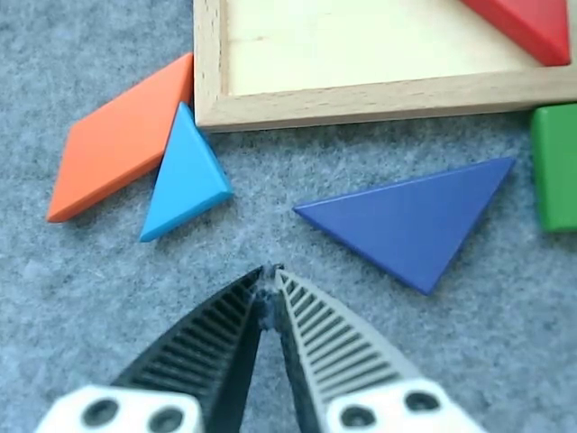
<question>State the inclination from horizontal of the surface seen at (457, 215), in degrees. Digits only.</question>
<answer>1</answer>
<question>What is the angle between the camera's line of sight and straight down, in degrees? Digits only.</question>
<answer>10</answer>
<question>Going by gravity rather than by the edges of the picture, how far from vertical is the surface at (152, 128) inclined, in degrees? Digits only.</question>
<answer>89</answer>
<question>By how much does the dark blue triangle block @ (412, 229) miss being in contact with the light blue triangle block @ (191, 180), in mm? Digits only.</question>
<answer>21</answer>
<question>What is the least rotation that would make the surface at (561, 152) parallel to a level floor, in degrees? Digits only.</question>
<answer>5</answer>
